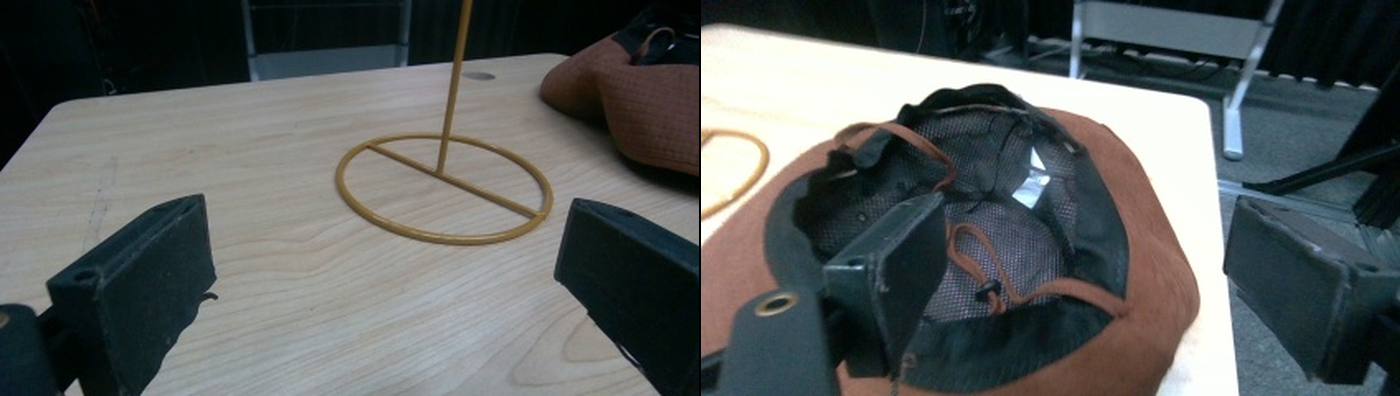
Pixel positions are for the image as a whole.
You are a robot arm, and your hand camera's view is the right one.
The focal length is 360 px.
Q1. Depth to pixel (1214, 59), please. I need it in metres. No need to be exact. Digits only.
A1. 1.9

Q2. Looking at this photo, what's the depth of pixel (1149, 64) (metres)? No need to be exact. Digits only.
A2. 2.0

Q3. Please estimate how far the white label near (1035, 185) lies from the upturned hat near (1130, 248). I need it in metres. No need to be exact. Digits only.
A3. 0.1

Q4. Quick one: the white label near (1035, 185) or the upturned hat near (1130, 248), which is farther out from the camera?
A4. white label

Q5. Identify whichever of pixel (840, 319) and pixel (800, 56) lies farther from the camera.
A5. pixel (800, 56)

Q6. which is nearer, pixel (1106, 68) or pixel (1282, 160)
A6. pixel (1282, 160)

